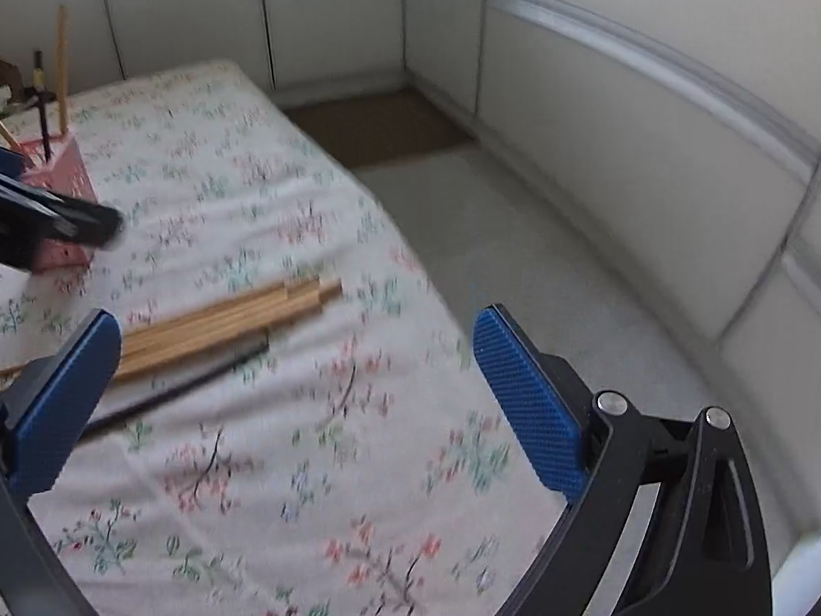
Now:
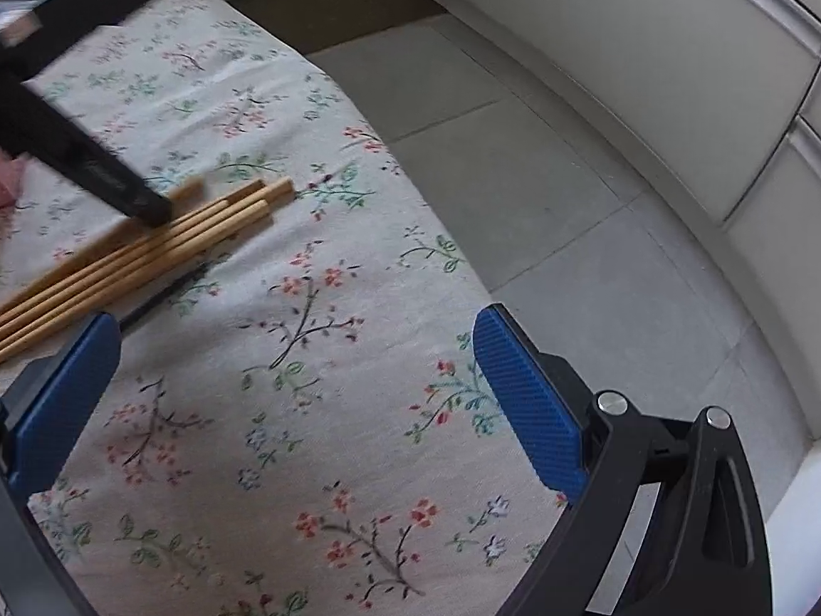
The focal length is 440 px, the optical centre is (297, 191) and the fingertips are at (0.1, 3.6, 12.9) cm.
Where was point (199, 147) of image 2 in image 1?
[265, 248]
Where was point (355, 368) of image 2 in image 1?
[384, 433]
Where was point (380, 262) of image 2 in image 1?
[410, 356]
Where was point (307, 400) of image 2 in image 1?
[344, 454]
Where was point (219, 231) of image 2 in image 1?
[279, 316]
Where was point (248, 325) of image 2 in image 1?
[300, 393]
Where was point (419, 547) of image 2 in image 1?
[425, 573]
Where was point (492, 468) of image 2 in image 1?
[486, 515]
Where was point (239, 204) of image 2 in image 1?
[296, 294]
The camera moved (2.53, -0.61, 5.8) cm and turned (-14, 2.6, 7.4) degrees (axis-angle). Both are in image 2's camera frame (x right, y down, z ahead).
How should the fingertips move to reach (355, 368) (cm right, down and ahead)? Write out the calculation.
Match in image 1: (384, 433)
Lens distortion: too large to triangulate
Estimated depth ≈ 17.8 cm
Right of the camera ≈ 2.5 cm
Down from the camera ≈ 7.7 cm
From the fingertips = (right, down, depth) - fingertips = (2.5, 7.7, 17.8) - (0.1, 3.6, 12.9) = (2.4, 4.1, 4.9) cm
Between the fingers? no
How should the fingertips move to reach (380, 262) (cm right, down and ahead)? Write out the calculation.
Match in image 1: (410, 356)
Lens distortion: too large to triangulate
Estimated depth ≈ 20.9 cm
Right of the camera = (x - centre x) * depth / focal length = (380 - 297) * 20.9 / 440 = 3.9 cm
Down from the camera = (y - centre y) * depth / focal length = (262 - 191) * 20.9 / 440 = 3.4 cm
From the fingertips = (right, down, depth) - fingertips = (3.9, 3.4, 20.9) - (0.1, 3.6, 12.9) = (3.8, -0.2, 8.0) cm
Between the fingers? no
